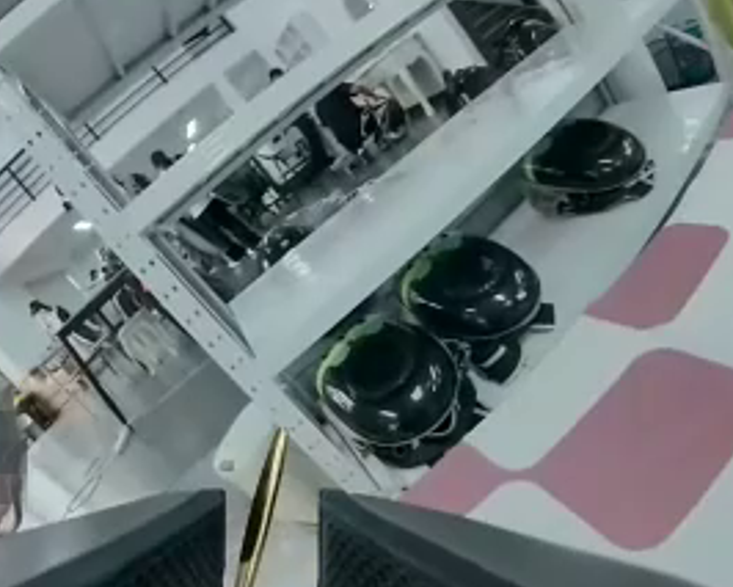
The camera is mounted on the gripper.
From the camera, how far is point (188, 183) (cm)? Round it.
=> I'd say 66 cm.
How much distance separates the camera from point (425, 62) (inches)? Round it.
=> Looks like 155 in.
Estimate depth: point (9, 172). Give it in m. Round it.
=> I'd say 5.00 m.
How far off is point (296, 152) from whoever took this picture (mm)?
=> Estimated at 5434 mm.
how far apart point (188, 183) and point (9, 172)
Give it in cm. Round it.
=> approx 708 cm
